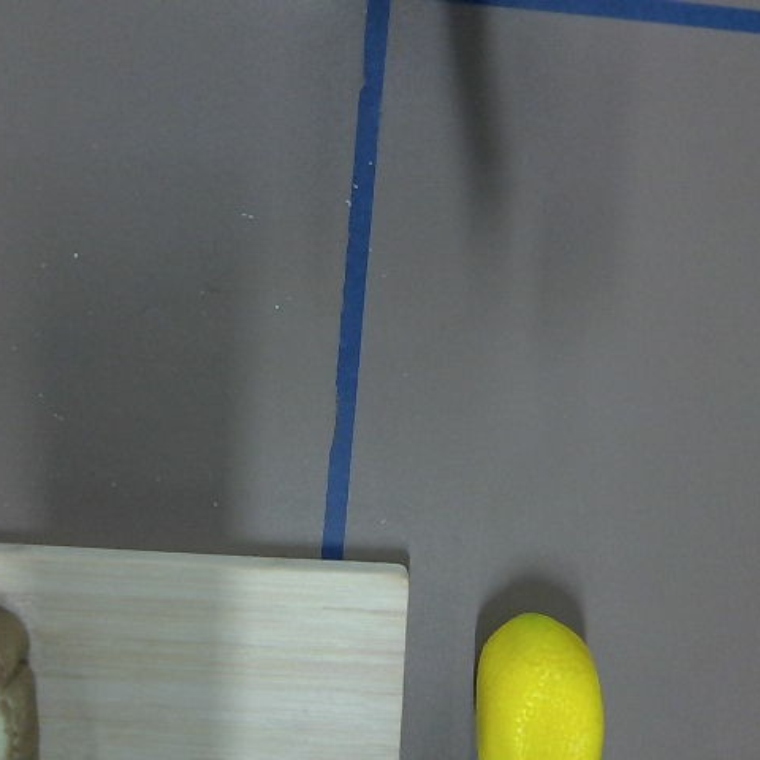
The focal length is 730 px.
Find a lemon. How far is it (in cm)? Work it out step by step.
Pixel: (539, 689)
Endpoints: (477, 686), (599, 686)
Size in pixels = 599 - 477 = 122 px
True size ≈ 5.1 cm
Depth = focal length · true size / size in pixels = 730 · 5.1 / 122 = 30.5 cm
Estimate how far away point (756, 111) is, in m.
0.325
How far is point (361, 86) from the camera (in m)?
0.320
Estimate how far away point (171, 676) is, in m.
0.324
